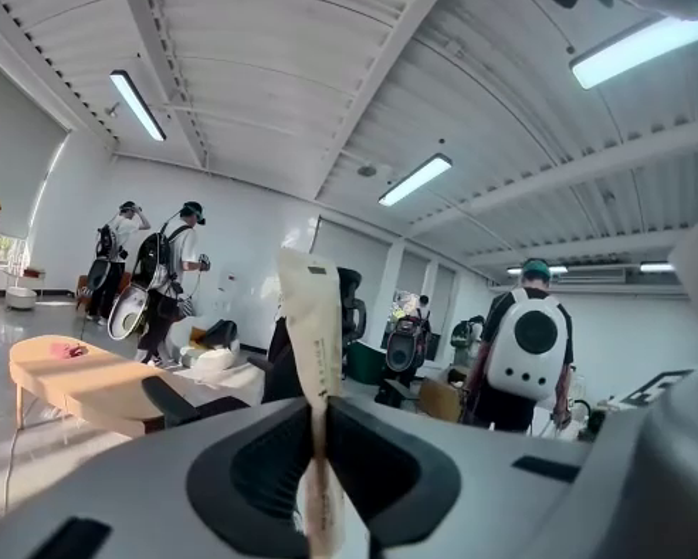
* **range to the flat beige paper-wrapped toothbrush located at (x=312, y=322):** 0.3 ft.
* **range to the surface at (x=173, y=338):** 6.1 ft.
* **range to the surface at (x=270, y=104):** 5.8 ft.
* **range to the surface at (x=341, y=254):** 12.5 ft.
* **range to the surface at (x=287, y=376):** 1.4 ft.
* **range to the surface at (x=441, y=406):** 8.0 ft.
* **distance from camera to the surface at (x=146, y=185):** 8.1 ft.
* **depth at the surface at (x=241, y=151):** 8.4 ft.
